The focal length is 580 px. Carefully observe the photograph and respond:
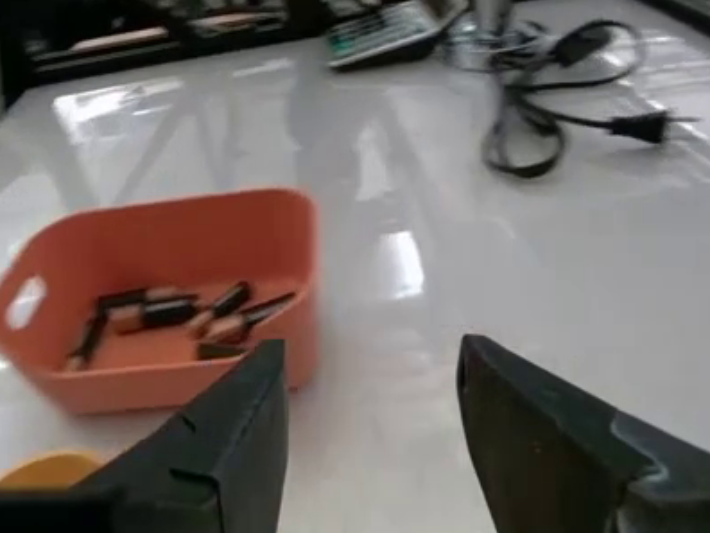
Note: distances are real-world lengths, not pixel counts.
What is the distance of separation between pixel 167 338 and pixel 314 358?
8.9 cm

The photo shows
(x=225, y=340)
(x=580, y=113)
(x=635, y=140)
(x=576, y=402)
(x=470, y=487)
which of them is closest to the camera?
(x=576, y=402)

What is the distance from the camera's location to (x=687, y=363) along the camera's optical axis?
261mm

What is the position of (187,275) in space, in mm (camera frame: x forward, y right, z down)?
(325, -95, 5)

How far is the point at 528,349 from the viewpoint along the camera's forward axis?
27.7cm

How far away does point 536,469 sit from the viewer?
0.08 m

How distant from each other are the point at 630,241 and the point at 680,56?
0.28 meters

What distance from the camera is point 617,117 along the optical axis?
1.323 feet

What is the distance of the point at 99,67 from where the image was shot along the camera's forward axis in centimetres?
69.7

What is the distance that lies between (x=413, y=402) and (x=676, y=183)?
0.23 m

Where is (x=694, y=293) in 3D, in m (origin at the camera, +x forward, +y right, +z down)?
(0.292, 0.164, 0.013)

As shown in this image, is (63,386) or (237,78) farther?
(237,78)

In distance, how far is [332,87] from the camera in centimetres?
56.0

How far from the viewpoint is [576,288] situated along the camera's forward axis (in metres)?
0.30

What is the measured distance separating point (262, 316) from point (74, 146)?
13.56 inches

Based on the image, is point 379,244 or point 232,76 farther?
point 232,76

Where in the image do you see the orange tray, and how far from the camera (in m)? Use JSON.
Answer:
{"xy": [60, 284], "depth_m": 0.303}

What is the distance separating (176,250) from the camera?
31.8cm
